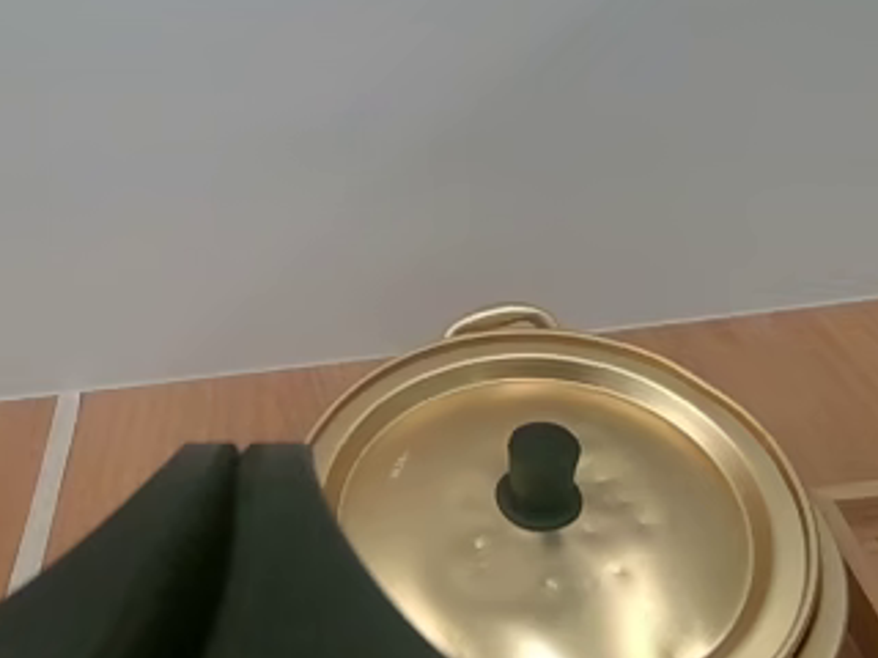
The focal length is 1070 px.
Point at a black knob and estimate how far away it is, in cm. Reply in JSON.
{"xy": [536, 492], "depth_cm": 33.3}
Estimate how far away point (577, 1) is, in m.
0.466
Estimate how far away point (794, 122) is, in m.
0.500
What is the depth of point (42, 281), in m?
0.522
